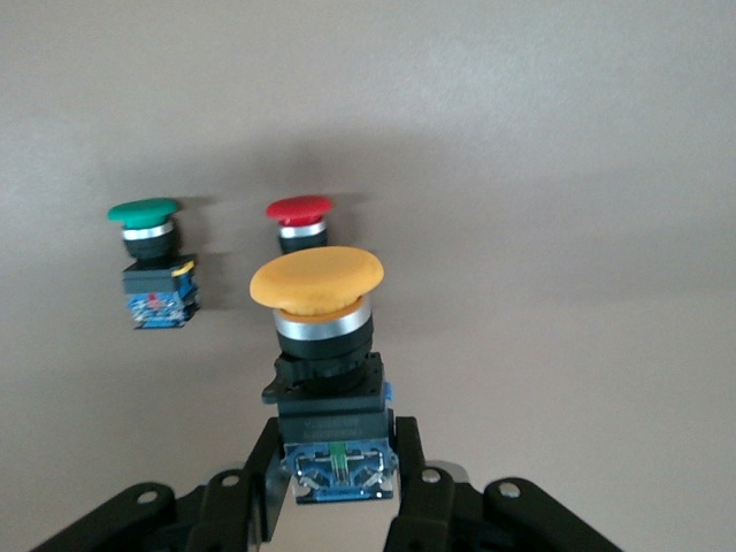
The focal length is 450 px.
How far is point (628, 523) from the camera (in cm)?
35.1
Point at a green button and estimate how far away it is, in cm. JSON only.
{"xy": [146, 213], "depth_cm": 25.7}
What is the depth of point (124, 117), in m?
0.268
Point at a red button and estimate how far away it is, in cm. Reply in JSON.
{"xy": [303, 209], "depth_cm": 25.2}
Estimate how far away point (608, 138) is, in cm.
25.9
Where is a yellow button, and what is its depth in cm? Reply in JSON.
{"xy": [317, 281], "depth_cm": 13.1}
